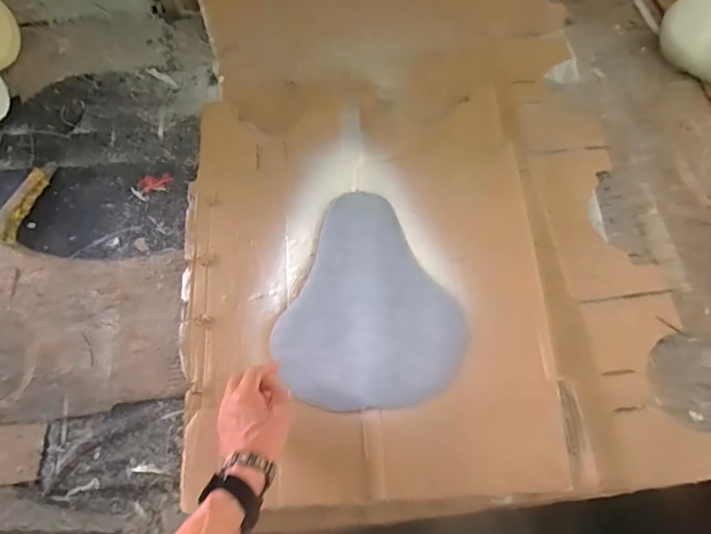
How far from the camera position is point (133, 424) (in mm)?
664

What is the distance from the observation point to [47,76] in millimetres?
872

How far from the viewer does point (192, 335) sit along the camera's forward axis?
690 millimetres

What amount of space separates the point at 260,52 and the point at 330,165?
24.6cm

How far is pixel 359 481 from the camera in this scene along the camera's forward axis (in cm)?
59.8

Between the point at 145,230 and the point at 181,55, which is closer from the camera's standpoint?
the point at 145,230

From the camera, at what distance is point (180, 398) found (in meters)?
0.674

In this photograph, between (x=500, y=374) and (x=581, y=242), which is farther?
(x=581, y=242)

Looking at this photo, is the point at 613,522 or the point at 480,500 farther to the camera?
the point at 613,522

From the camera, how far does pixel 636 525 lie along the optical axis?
4.105 ft

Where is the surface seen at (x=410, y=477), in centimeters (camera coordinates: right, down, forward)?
(6.6, 25.2, 59.2)

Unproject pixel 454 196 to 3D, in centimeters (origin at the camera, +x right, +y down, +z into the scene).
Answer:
(14.7, -10.6, 73.6)

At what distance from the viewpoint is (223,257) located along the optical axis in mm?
730

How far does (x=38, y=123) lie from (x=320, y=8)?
512 mm

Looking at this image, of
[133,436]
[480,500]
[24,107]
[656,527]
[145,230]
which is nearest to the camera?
[480,500]

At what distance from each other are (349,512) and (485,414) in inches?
7.92

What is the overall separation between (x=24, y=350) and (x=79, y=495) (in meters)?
0.216

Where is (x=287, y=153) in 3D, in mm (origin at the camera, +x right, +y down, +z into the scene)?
(-108, -179, 781)

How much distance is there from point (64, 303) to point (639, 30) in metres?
1.093

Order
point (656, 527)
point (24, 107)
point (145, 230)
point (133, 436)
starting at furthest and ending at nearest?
point (656, 527)
point (24, 107)
point (145, 230)
point (133, 436)

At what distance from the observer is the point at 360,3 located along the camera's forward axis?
0.817m

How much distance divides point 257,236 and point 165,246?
14.4 cm

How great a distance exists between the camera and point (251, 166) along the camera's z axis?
0.779m
